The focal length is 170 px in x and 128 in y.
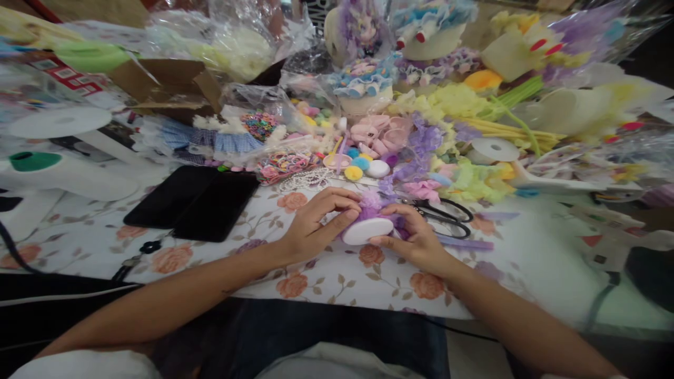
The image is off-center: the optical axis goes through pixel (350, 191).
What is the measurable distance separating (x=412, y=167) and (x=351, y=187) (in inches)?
5.18

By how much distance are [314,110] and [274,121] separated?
10.2cm

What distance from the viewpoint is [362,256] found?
249 millimetres

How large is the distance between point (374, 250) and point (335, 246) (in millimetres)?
61

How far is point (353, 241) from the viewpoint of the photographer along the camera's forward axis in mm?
206

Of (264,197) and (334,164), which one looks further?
(334,164)

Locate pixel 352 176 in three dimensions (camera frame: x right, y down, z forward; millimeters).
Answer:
(4, -38, 319)

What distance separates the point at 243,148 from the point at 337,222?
0.794ft

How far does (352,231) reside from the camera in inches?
7.66

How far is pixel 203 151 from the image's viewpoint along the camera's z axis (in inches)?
12.01

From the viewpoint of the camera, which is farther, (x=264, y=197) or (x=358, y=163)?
(x=358, y=163)

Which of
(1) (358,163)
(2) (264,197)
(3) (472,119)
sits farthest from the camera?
(3) (472,119)

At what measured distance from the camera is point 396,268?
0.244 m

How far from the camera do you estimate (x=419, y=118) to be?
31.2 cm

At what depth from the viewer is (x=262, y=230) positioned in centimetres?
26.0

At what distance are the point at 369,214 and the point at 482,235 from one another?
0.840 ft

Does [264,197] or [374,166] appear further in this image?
[374,166]

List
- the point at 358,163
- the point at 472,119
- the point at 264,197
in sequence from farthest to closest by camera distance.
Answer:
the point at 472,119, the point at 358,163, the point at 264,197

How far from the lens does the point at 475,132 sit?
30.3 cm

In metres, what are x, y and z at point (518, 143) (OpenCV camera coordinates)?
(0.332, -0.126, 0.329)

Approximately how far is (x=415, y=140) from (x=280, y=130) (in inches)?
9.94

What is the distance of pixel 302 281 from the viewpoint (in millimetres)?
227

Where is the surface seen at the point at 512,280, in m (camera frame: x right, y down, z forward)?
(0.250, 0.184, 0.257)
